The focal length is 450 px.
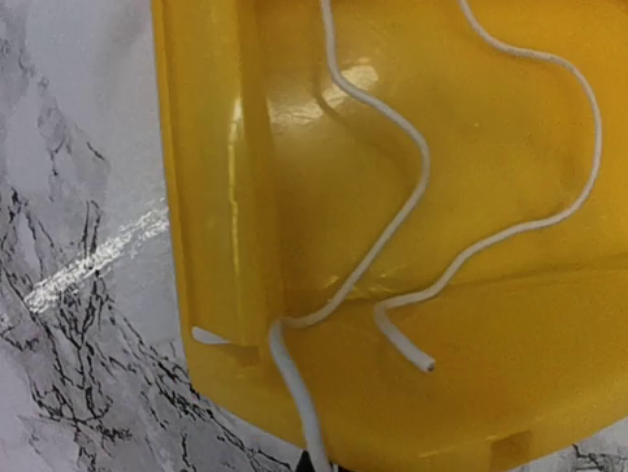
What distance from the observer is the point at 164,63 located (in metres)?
0.093

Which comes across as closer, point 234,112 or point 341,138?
point 234,112

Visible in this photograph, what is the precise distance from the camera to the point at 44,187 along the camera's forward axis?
0.124 m

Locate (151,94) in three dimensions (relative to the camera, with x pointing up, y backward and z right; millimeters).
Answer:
(42, -125, -49)

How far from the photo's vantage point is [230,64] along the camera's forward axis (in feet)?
0.270

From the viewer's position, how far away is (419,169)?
13.0cm

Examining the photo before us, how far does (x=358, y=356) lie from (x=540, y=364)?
0.039m

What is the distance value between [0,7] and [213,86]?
0.109 metres

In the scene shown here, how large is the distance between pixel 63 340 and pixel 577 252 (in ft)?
0.576

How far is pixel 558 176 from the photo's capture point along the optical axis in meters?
0.134

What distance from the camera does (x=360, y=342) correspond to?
103 mm

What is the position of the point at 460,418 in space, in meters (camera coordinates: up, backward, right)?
(-0.029, -0.065, 0.023)

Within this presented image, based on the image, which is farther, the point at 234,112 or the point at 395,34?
the point at 395,34

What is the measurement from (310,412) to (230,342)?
2.7 cm

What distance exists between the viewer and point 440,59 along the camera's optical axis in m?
0.127

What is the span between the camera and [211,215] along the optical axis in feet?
0.295

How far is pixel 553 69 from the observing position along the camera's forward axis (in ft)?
0.429

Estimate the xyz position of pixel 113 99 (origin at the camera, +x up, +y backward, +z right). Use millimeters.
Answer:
(41, -124, -61)

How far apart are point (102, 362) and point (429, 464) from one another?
0.112m

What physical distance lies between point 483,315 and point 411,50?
80 millimetres

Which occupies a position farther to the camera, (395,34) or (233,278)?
(395,34)
